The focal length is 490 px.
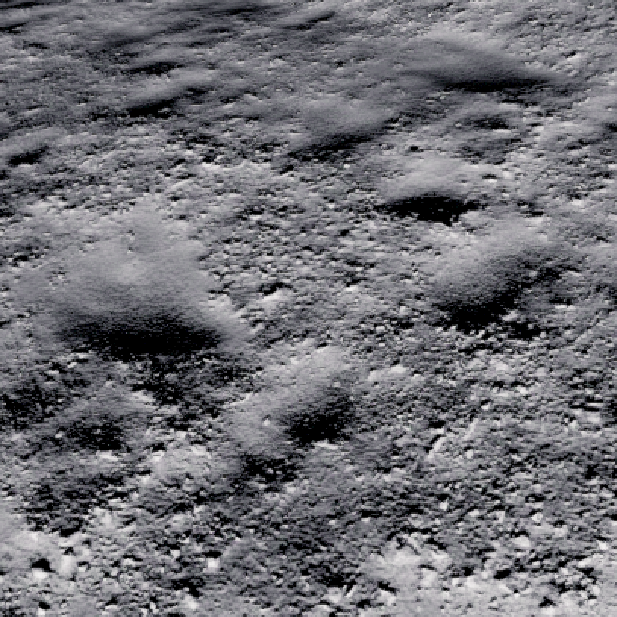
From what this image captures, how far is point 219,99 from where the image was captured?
5275mm

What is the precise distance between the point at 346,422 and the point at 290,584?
920mm

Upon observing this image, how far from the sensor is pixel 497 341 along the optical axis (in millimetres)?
3134

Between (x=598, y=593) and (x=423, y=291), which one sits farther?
(x=423, y=291)

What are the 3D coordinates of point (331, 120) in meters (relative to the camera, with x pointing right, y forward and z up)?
(0.22, 4.75, 1.82)

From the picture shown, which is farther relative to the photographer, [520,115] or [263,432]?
[520,115]

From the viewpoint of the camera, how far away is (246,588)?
2.42 metres

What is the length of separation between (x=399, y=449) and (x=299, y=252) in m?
1.70

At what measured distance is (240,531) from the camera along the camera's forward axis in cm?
260

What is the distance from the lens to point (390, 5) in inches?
254

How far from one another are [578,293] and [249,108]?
11.8ft

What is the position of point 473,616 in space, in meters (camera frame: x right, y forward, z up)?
(0.77, 2.26, -1.44)

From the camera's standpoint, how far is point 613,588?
2.27 metres

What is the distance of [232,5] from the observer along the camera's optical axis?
7.25 m

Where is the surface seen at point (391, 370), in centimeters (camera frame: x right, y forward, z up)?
(53, 309, -40)

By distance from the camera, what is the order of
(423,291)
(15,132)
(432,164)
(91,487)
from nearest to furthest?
(91,487) → (423,291) → (432,164) → (15,132)

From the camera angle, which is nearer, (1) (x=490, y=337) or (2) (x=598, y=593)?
(2) (x=598, y=593)

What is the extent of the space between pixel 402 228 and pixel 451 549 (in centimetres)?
231

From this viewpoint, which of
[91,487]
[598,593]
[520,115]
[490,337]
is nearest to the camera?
[598,593]

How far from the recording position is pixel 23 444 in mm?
3011

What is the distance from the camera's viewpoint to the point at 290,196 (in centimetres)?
416

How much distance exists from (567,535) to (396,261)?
2012 millimetres

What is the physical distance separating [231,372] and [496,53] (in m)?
4.60
